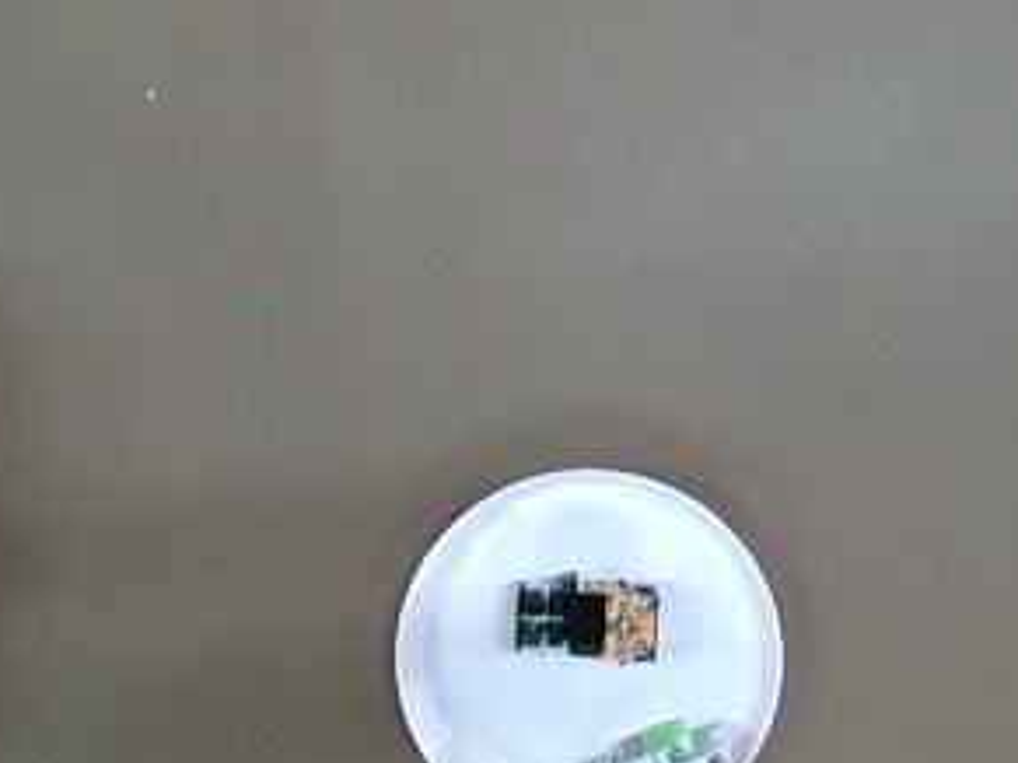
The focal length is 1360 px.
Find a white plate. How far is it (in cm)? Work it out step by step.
Pixel: (498, 719)
Opposite edges: (397, 658), (781, 658)
Apparent size = 781 - 397 = 384 px
True size ≈ 18.5 cm
Distance = focal length · true size / apparent size = 1360 · 18.5 / 384 = 65.5 cm
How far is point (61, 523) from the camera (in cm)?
65.8
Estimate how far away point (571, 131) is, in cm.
64.2
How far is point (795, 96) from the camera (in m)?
0.641
